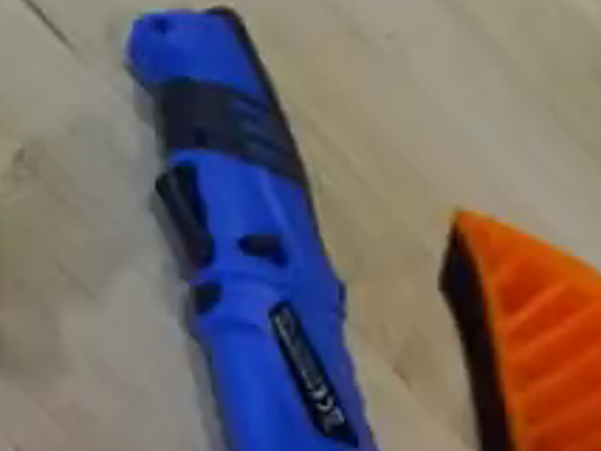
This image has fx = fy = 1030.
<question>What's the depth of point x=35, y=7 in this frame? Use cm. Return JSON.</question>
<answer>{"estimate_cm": 36.1}</answer>
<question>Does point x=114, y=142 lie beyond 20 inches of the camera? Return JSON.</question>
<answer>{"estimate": false}</answer>
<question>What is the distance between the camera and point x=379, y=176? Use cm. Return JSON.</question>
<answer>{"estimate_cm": 39.9}</answer>
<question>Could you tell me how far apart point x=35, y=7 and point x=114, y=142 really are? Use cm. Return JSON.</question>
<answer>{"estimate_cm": 5.7}</answer>
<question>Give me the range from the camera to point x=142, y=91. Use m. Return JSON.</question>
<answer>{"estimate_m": 0.367}</answer>
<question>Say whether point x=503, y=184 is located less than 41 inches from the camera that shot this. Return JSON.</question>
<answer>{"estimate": true}</answer>
